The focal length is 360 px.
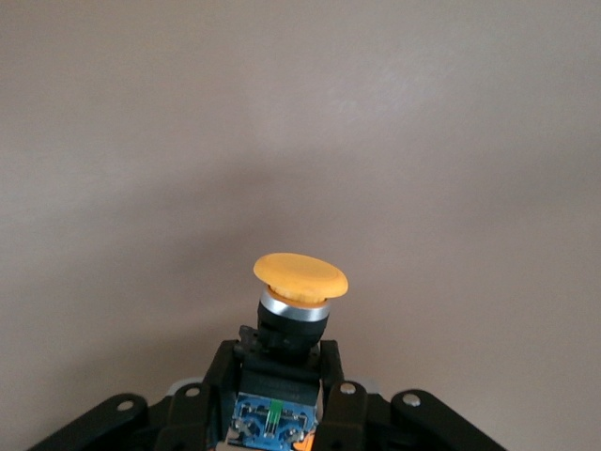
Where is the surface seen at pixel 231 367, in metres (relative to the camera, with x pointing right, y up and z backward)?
(-0.028, -0.055, -0.141)

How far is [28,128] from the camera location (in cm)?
38.5

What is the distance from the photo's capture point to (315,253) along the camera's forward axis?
1.358 feet

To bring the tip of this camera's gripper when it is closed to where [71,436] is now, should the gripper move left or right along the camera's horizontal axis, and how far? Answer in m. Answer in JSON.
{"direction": "left", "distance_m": 0.050}

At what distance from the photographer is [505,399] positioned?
45.7 centimetres

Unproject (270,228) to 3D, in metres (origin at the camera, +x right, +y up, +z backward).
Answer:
(-0.036, -0.002, -0.408)

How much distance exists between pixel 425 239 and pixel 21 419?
0.56m

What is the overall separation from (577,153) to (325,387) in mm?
407

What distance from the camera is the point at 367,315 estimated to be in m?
0.43

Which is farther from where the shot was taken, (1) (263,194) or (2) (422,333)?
(2) (422,333)

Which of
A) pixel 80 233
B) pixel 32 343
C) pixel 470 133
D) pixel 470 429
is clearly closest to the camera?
pixel 470 429

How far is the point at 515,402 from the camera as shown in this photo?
0.46m

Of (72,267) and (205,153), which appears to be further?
(72,267)

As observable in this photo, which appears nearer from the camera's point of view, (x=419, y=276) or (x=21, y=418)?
(x=419, y=276)

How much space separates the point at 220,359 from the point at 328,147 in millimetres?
285

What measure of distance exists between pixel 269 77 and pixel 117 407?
33.5 centimetres

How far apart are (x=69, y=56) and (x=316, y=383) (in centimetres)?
40.7

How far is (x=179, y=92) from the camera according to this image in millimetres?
375

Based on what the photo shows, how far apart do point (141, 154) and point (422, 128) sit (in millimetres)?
300

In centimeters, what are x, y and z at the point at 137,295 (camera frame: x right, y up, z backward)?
(-19.7, -8.2, -43.0)

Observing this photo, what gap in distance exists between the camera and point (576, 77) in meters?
0.36

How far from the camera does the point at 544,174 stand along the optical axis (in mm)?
388

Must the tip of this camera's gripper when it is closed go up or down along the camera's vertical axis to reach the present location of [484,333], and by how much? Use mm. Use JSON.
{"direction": "down", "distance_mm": 68}

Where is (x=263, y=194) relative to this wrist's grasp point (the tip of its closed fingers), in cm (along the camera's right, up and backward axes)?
(-3.2, 9.6, -23.5)

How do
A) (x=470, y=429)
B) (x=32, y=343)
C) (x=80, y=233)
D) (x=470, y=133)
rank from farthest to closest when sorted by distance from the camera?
(x=32, y=343) → (x=80, y=233) → (x=470, y=133) → (x=470, y=429)

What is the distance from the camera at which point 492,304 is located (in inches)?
16.76

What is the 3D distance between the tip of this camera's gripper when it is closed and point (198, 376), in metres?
0.34
